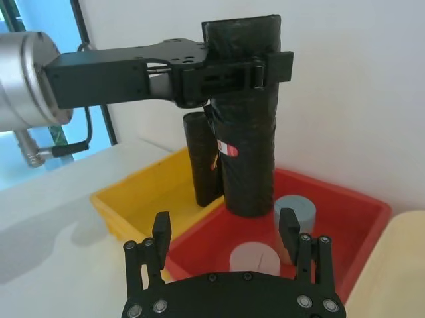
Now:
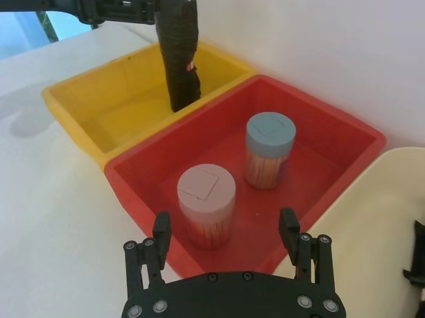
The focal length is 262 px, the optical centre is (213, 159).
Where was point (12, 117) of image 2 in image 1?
[51, 223]
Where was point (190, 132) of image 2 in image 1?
[223, 219]
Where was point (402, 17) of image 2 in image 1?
[372, 118]
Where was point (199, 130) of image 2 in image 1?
[230, 217]
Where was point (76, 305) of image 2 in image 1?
out of view
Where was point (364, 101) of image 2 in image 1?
[362, 179]
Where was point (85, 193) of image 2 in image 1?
hidden
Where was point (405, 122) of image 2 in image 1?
[401, 192]
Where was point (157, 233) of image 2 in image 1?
on the gripper
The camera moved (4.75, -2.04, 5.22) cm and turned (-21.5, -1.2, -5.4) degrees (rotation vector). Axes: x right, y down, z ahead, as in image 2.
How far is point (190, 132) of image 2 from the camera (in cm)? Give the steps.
Same point in image 1: (223, 219)
Lens distortion: small
Without the rotation = (223, 219) rotated by (21.5, 1.2, 5.4) degrees = (227, 120)
Shift in x = 227 - 190 = 37 px
Pixels from centre = 227 - 213 = 14 px
Depth = (focal length * move right - pixels from centre * move ahead) / shift = (262 * 4.75 - 14 * 5.22) / 37 = (1244.5 - 73.08) / 37 = 1171.42 / 37 = 31.7 cm
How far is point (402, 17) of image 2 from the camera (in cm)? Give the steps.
Same point in image 1: (372, 118)
Lens distortion: small
Without the rotation = (372, 118) rotated by (21.5, 1.2, 5.4) degrees = (410, 23)
Shift in x = 410 - 402 = 8 px, too small to triangulate
Depth by eye ≈ 24.5 cm
